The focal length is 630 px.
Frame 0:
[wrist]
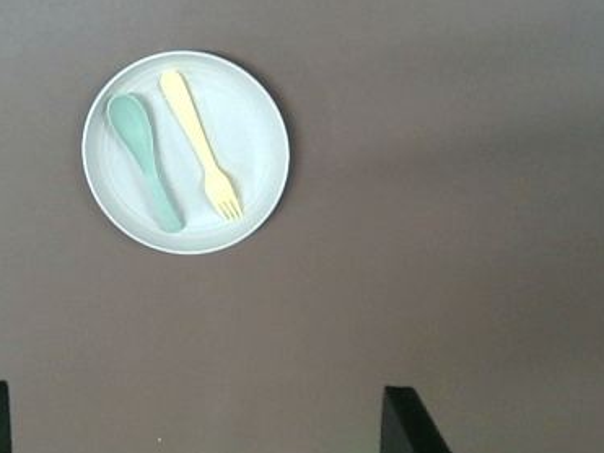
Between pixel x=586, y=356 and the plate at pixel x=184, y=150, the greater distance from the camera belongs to pixel x=586, y=356.
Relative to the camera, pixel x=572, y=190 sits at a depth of 64.1 cm.
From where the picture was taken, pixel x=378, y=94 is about 60.0 cm away.
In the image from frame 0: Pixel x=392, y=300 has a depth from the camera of 66.7 cm.
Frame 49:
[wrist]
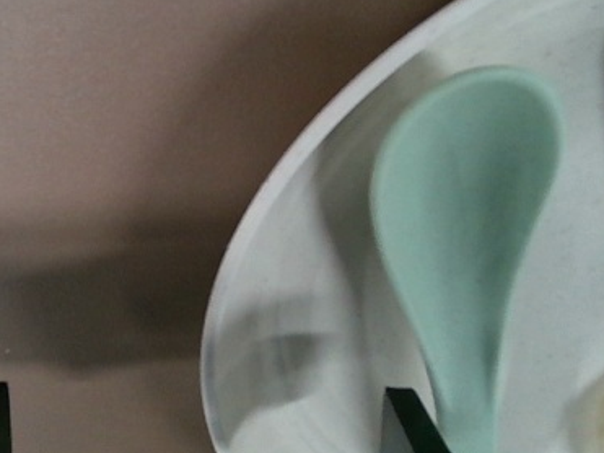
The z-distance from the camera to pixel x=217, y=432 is 15.4 cm.
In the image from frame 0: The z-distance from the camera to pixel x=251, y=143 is 60.6 cm.
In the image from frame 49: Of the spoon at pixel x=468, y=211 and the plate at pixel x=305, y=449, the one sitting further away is the plate.
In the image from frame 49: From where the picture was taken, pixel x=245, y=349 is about 15.5 cm away.
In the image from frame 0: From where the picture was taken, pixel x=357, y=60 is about 58.9 cm away.
